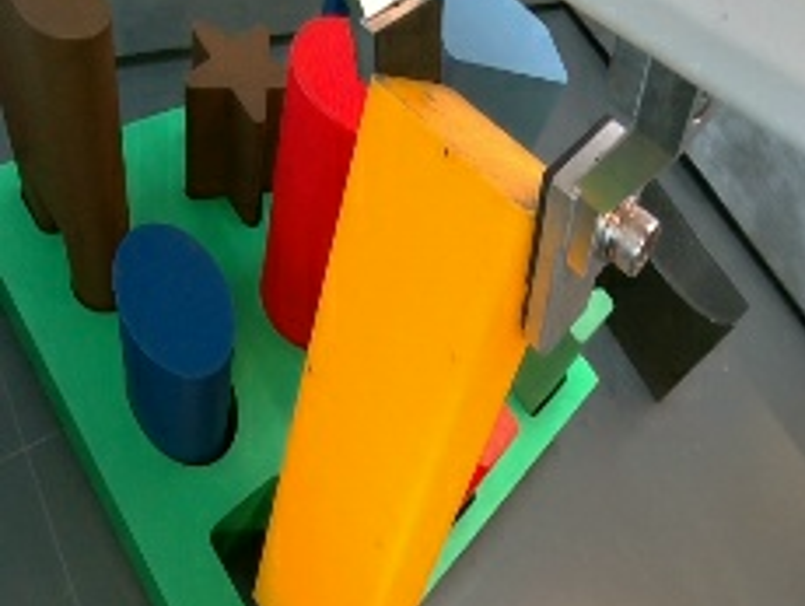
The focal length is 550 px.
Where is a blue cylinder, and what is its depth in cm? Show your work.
Pixel: (176, 306)
Opposite edges: (125, 350), (233, 337)
Size in the image = sqrt((233 - 125)^2 + (350 - 337)^2) = 109 px
Actual size: about 3.6 cm
Distance from the camera = focal length * actual size / size in the image = 550 * 3.6 / 109 = 18.2 cm
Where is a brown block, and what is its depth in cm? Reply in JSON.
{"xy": [57, 54], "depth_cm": 16.7}
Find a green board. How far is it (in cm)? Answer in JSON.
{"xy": [166, 516], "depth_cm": 21.1}
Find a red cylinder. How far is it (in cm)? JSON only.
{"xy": [323, 89], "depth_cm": 19.5}
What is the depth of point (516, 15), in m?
0.262
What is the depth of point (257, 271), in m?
0.274
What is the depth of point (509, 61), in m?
0.248
